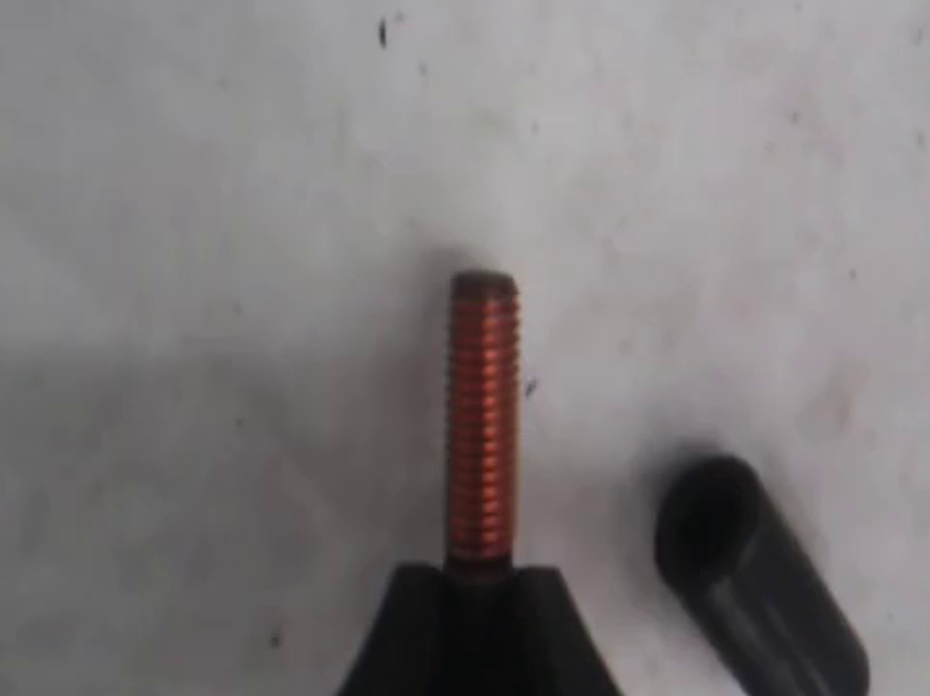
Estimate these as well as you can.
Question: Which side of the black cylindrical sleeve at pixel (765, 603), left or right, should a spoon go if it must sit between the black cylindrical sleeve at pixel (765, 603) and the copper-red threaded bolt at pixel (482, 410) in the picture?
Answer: left

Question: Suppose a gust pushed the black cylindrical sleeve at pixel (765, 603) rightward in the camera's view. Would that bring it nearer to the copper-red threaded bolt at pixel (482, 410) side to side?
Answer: no

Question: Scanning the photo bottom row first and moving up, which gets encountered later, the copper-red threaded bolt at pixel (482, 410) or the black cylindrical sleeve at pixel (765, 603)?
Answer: the copper-red threaded bolt

